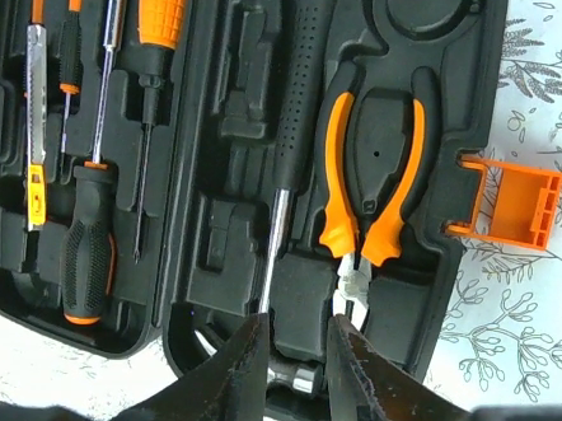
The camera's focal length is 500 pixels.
In a Ken Burns effect going from the pliers near column 380, row 246 to the stubby screwdriver near column 87, row 252, does the view drift right or left?
left
Which way should the stubby screwdriver near column 87, row 252 slide to get farther from the centre of the photo, right or left?
left
If the image were rotated by four quarter turns, would the black case near column 410, row 10 sit on the left or right?
right
Relative to the pliers near column 380, row 246, is steering to the right a move away from or toward it?
toward
